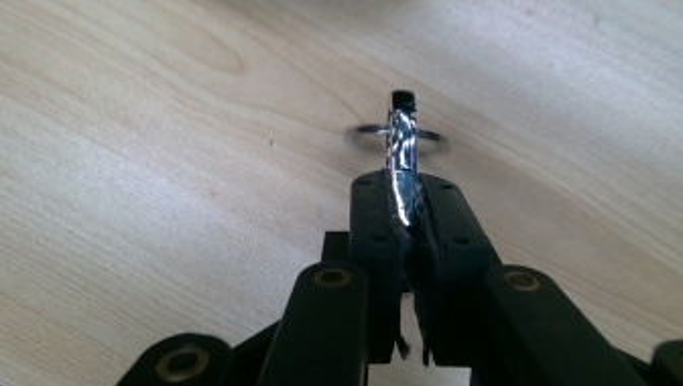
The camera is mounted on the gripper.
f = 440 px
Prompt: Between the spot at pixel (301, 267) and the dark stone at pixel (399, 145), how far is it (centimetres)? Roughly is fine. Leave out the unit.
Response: 7

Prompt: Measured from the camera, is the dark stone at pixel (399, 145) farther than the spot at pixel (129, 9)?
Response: No

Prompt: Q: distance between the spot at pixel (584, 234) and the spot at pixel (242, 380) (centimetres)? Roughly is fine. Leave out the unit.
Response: 11

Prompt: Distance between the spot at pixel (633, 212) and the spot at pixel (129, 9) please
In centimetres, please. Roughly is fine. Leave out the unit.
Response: 17

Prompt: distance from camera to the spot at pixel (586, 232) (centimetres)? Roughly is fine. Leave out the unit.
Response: 13

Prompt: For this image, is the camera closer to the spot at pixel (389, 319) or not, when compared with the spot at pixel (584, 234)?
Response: Yes

